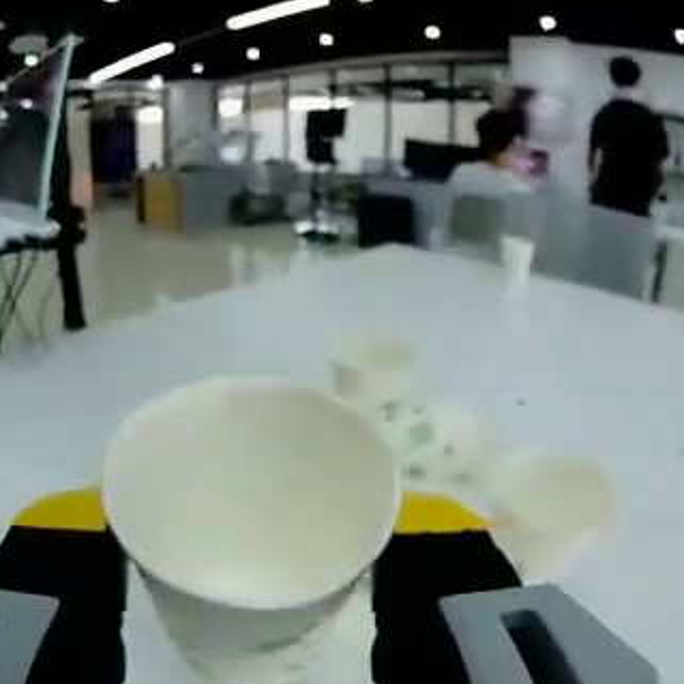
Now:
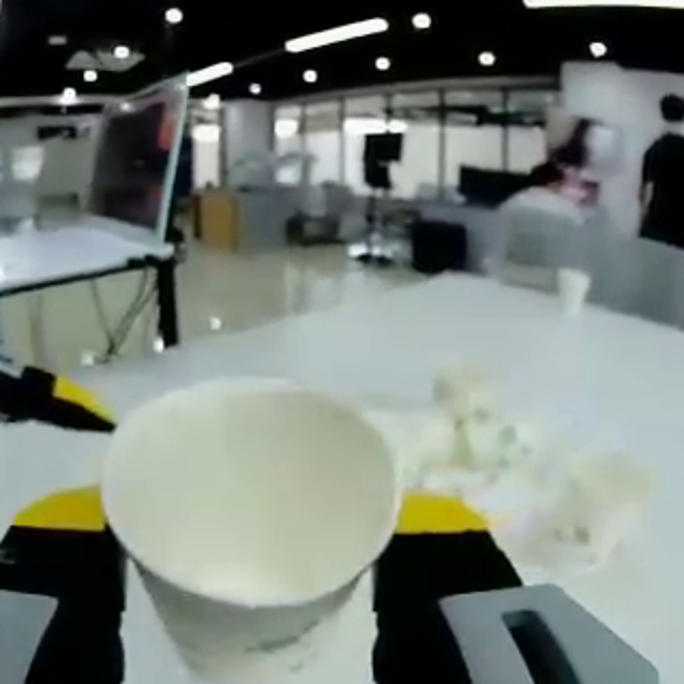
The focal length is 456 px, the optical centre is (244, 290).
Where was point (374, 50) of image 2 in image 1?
[317, 26]
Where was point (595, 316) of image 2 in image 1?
[544, 286]
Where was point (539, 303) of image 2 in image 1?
[484, 274]
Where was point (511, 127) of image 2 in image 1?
[458, 101]
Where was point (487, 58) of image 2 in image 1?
[433, 33]
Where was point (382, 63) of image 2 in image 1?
[326, 39]
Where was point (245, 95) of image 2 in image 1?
[188, 75]
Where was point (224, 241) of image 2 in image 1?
[167, 222]
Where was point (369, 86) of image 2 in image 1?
[313, 63]
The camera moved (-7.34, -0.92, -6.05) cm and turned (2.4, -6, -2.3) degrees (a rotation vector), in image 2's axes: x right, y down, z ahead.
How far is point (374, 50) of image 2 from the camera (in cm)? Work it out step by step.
In image 1: (317, 26)
Lens distortion: too large to triangulate
Estimated depth ≈ 519.0 cm
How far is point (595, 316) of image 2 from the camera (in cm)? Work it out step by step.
In image 1: (544, 286)
Lens distortion: too large to triangulate
Estimated depth ≈ 78.7 cm
